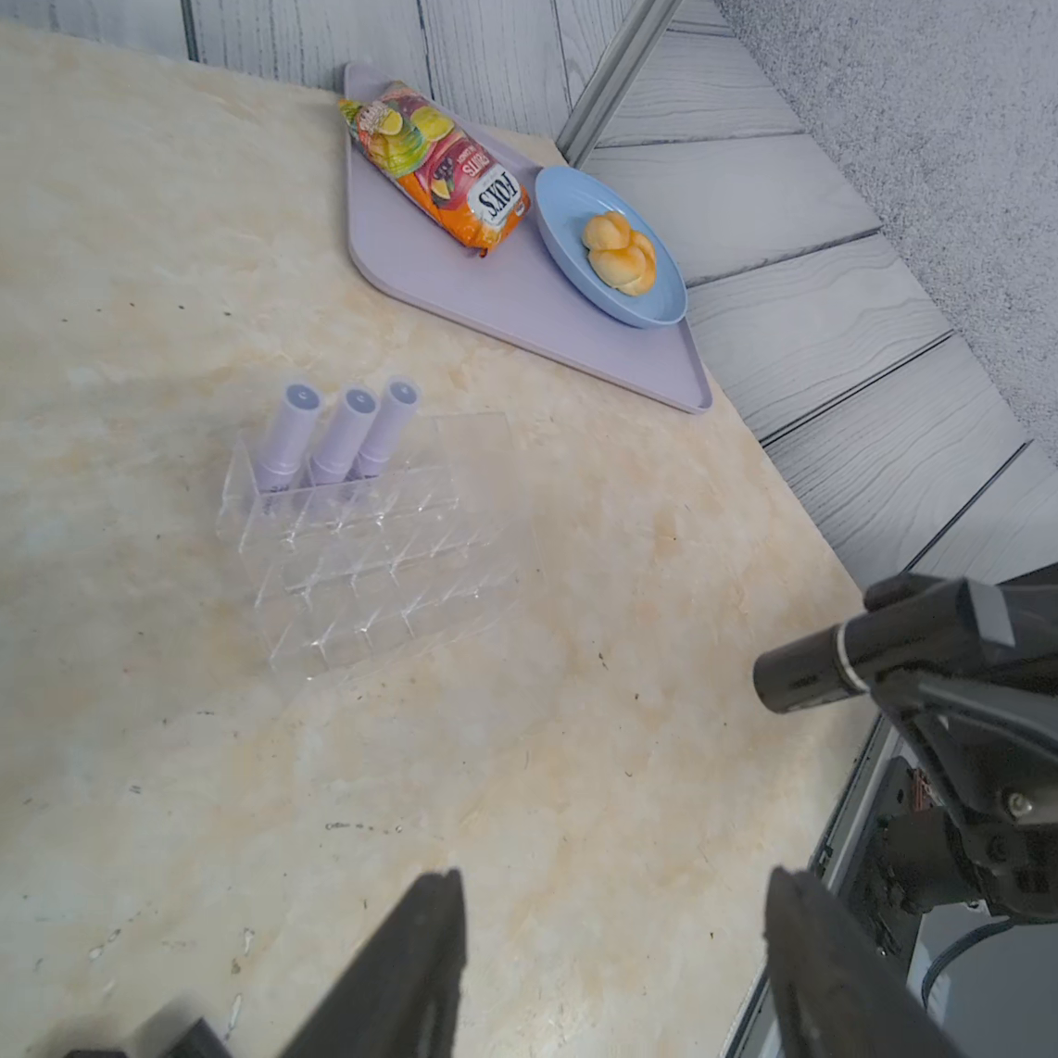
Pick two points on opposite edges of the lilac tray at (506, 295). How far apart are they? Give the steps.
True span ≈ 38.1 cm
Edge pixels: (348, 206), (704, 371)
Span in pixels = √((704 - 348)² + (371 - 206)²) = 392 px
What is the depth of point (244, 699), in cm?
27.7
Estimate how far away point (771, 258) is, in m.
0.724
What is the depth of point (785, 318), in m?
0.737
